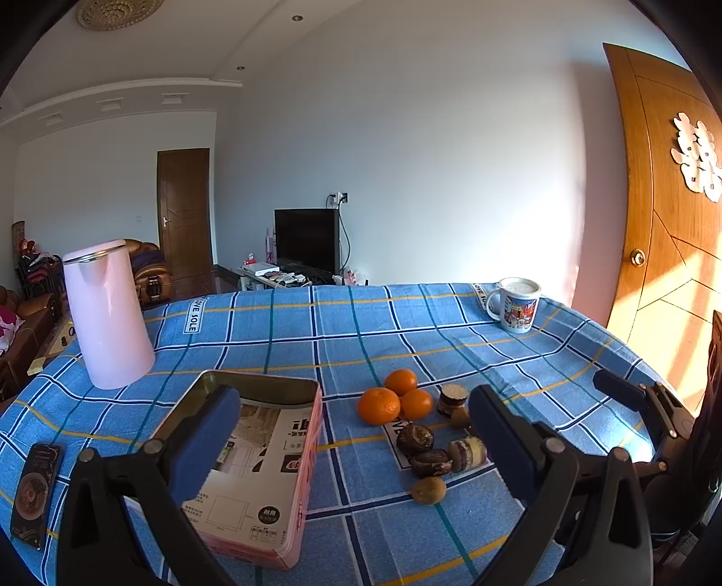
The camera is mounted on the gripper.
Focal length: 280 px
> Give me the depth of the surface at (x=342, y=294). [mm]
548 millimetres
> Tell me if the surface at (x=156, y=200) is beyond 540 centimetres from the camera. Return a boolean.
false
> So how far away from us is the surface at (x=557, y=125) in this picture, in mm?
745 millimetres
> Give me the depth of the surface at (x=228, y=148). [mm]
3058 millimetres
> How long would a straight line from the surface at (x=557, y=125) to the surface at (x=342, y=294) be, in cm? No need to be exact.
120 centimetres
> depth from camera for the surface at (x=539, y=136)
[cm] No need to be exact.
83 centimetres
